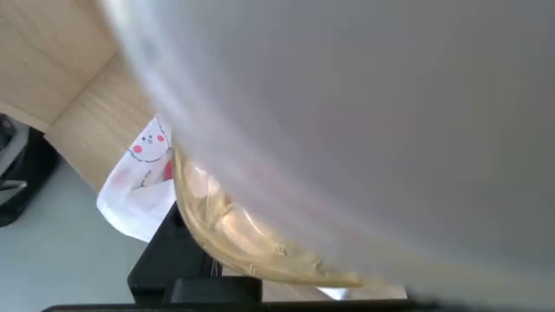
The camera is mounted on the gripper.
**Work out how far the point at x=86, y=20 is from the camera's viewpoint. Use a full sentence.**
Relative to the camera, the point at x=86, y=20 sits at a depth of 58 centimeters.

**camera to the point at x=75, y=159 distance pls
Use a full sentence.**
The camera is separated from the point at x=75, y=159 by 56 centimeters.

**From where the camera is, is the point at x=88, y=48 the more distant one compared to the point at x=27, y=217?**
nope

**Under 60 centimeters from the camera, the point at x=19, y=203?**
nope

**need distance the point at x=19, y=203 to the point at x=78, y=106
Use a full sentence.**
The 3D distance between the point at x=19, y=203 and the point at x=78, y=106 comes to 109 centimeters.

